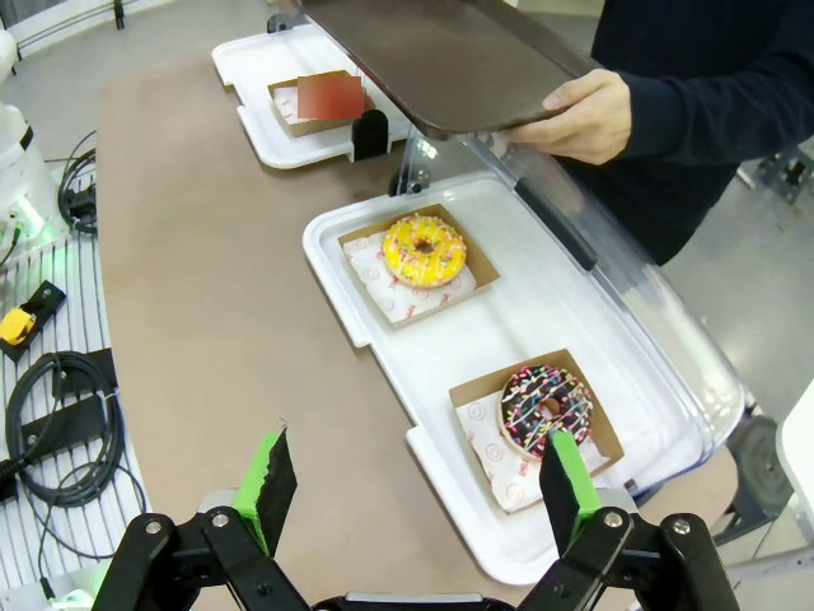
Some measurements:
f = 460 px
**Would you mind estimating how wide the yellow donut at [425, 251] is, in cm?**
Approx. 9.4 cm

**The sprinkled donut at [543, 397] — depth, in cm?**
Approx. 42.5 cm

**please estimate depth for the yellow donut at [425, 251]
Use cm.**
Approx. 51.9 cm

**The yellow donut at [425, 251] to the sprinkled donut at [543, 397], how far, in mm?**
Approx. 210 mm

